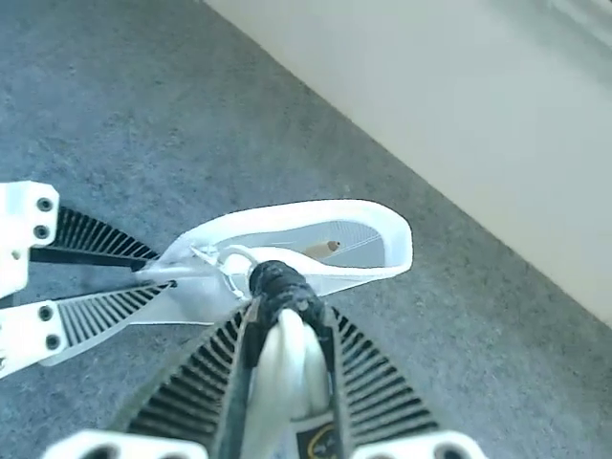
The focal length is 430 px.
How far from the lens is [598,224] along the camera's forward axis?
474 mm

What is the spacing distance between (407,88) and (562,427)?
0.397m

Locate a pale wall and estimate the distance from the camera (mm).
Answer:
(458, 105), 479 mm

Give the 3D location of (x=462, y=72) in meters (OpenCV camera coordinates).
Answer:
(0.152, -0.166, 0.454)

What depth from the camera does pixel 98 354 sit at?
1.088 ft

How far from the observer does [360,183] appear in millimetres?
521

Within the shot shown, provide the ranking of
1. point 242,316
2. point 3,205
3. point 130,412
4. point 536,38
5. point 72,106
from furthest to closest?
point 72,106
point 536,38
point 3,205
point 242,316
point 130,412

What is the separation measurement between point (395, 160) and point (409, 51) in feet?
0.455

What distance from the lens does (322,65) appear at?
0.549 metres

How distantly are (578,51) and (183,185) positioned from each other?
0.390 meters

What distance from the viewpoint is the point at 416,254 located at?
1.612ft

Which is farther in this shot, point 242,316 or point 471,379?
point 471,379

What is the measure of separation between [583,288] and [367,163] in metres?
0.305

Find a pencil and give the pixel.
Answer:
[319,250]

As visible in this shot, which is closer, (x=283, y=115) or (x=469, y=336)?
(x=469, y=336)

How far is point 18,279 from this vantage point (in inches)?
6.42

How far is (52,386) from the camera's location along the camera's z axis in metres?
0.310

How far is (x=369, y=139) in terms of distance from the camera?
1.868ft

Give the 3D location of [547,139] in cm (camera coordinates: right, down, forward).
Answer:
(23.8, -9.4, 44.8)
